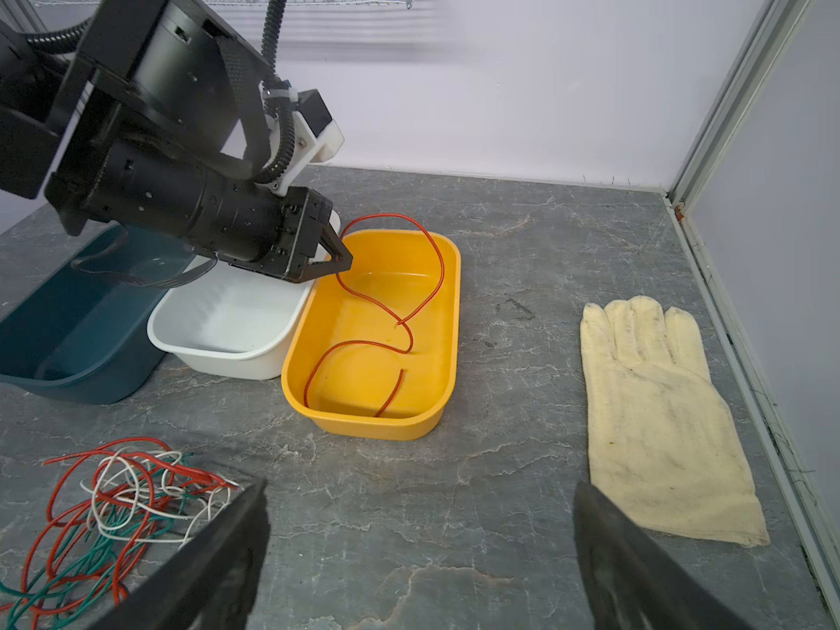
### What's the minimum gripper opening that fits around the cream glove at column 667, row 460?
Around 5.7 inches

### Estimate, in the real 3D scene, the distance from the yellow tray at column 394, row 272 to the blue tray at column 69, row 346.
Around 16.4 inches

